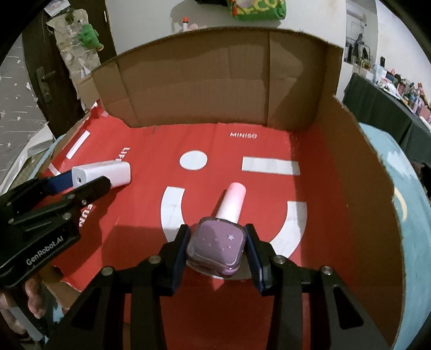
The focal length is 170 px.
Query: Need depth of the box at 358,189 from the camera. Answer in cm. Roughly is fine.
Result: Approx. 9 centimetres.
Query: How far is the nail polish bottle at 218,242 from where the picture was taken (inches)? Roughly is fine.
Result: Approx. 4 inches.
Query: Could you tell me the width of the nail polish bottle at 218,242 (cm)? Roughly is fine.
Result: Approx. 3 centimetres.
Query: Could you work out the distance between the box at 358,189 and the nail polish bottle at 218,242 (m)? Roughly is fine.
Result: Approx. 0.11 metres.
